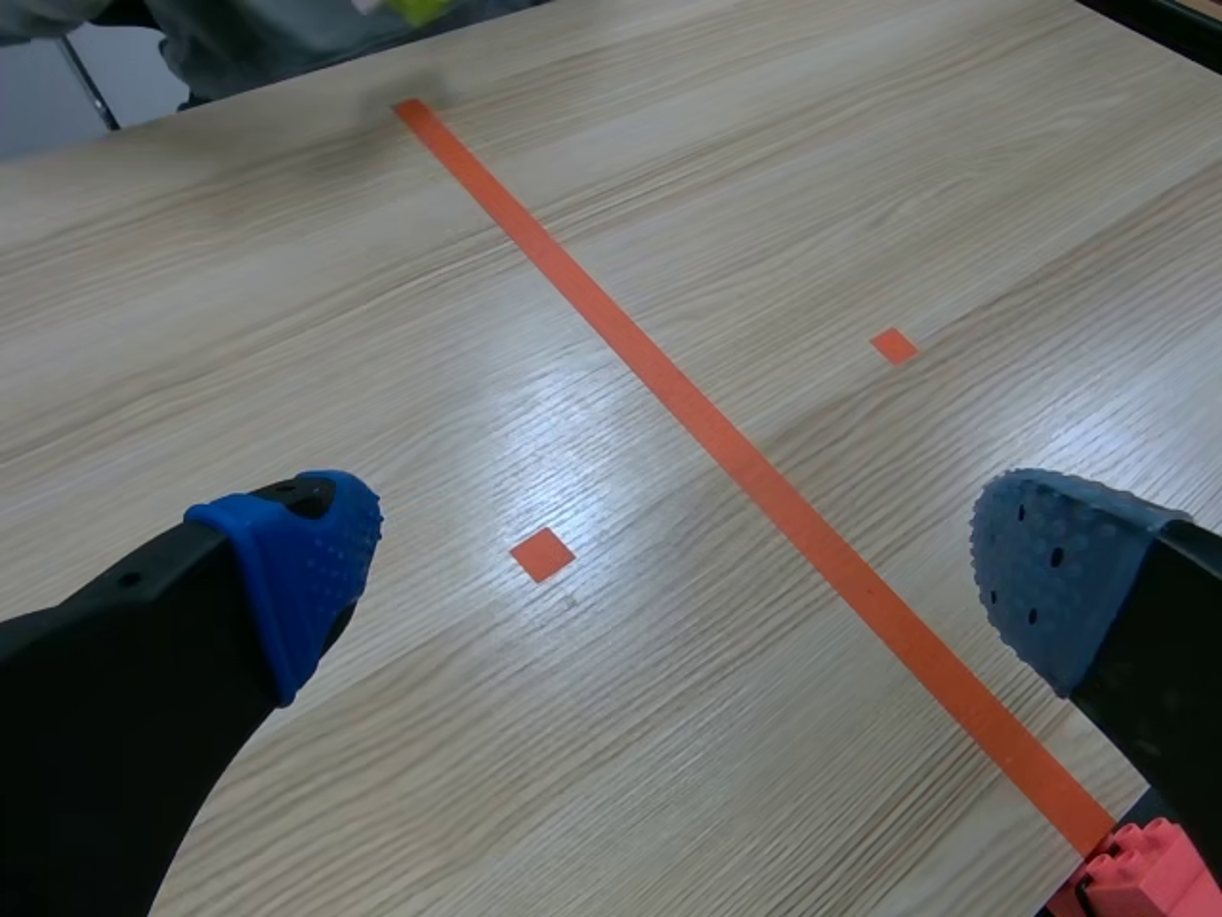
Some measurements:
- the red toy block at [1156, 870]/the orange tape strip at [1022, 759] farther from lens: The orange tape strip
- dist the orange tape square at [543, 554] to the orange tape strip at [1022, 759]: 20.0 centimeters
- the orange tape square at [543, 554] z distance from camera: 31.4 centimeters
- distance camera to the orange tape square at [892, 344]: 38.1 centimeters
